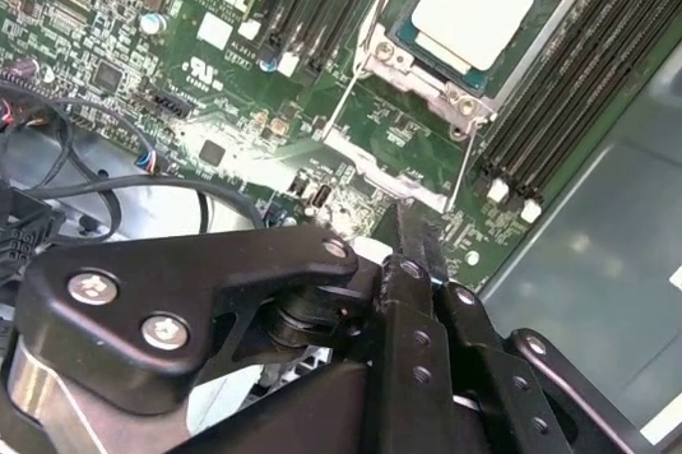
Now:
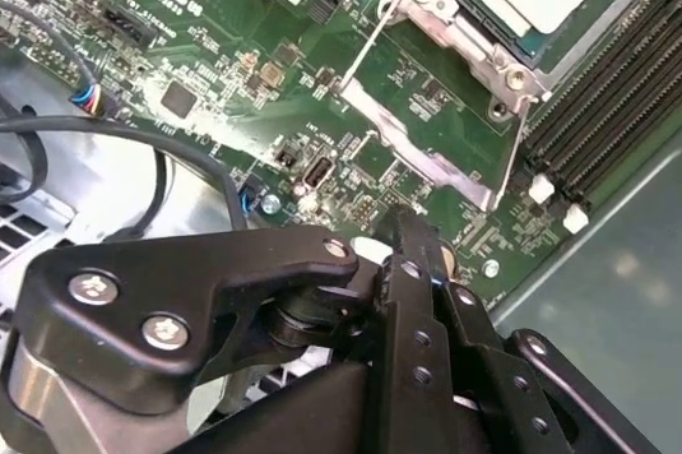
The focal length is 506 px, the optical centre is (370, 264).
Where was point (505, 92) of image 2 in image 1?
[458, 119]
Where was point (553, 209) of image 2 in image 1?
[511, 205]
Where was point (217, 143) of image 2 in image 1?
[243, 182]
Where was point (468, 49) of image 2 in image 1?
[424, 90]
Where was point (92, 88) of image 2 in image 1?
[150, 154]
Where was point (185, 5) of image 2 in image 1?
[210, 84]
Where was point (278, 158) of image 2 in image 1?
[290, 189]
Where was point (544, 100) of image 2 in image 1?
[492, 120]
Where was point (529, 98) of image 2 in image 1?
[479, 120]
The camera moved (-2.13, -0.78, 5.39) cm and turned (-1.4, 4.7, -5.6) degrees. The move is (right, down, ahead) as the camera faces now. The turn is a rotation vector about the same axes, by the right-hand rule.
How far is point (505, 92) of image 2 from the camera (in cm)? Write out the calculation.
In image 1: (458, 119)
Lens distortion: small
With the camera's turn undone = (458, 119) rotated by (1.4, -4.7, 5.6) degrees = (430, 115)
Disparity in x = 430 - 505 = -75 px
Pixels from centre = 430 - 370 = 60 px
Depth = (focal length * move right - pixels from centre * move ahead) / disparity = (506 * (-2.13) - 60 * 5.39) / (-75) = (-1077.78 - 323.4) / (-75) = -1401.18 / (-75) = 18.7 cm
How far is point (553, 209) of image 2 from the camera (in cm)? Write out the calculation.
In image 1: (511, 205)
Lens distortion: small
With the camera's turn undone = (511, 205) rotated by (1.4, -4.7, 5.6) degrees = (473, 206)
Disparity in x = 473 - 553 = -80 px
Pixels from centre = 473 - 370 = 103 px
Depth = (focal length * move right - pixels from centre * move ahead) / disparity = (506 * (-2.13) - 103 * 5.39) / (-80) = (-1077.78 - 555.17) / (-80) = -1632.95 / (-80) = 20.4 cm
